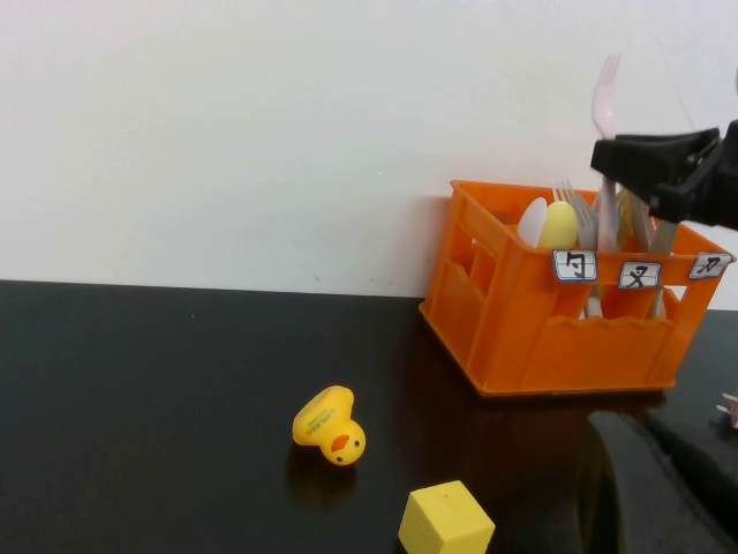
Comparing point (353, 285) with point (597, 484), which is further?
point (353, 285)

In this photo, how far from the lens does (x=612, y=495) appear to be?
93 mm

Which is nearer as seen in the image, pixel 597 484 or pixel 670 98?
pixel 597 484

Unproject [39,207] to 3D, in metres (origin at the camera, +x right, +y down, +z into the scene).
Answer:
(-0.260, -0.063, 0.562)

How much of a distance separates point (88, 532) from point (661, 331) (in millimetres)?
464

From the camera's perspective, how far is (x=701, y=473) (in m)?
0.09

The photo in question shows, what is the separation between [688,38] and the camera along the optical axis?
2.082 feet

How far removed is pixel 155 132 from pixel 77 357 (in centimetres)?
18.4

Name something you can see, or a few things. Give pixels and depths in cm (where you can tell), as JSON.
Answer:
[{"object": "holder", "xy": [578, 341], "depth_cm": 56.4}, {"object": "fork", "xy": [607, 97]}]

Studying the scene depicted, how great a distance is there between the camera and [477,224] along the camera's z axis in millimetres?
574

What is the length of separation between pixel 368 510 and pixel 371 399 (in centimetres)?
11.5

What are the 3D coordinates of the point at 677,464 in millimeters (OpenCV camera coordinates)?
(41, 23, 92)

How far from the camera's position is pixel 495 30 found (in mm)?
584

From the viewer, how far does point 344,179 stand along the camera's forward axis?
2.024 ft

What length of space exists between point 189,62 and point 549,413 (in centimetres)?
39.7

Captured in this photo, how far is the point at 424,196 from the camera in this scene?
2.125ft

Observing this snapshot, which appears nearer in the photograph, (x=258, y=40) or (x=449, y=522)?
(x=449, y=522)

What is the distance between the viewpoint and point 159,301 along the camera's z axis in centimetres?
60.2
